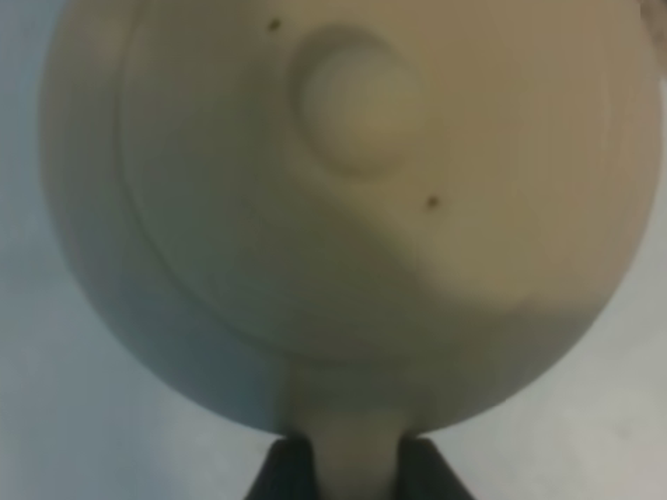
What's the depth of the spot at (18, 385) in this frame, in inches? 10.0
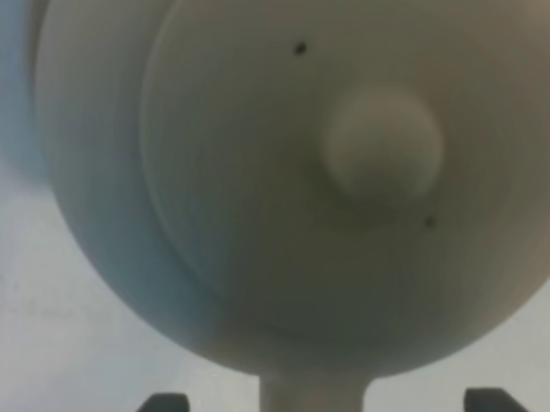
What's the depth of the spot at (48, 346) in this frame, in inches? 6.8
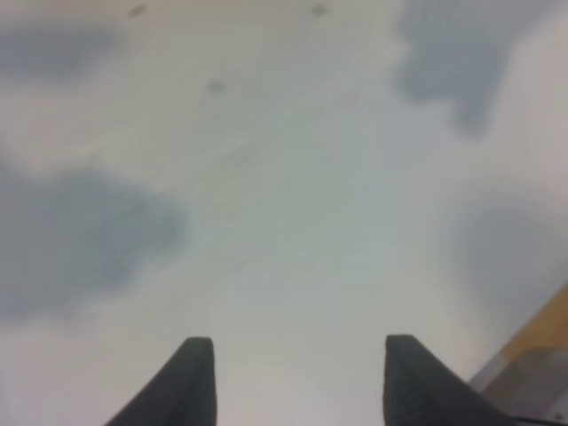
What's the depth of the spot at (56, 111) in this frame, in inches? 11.2
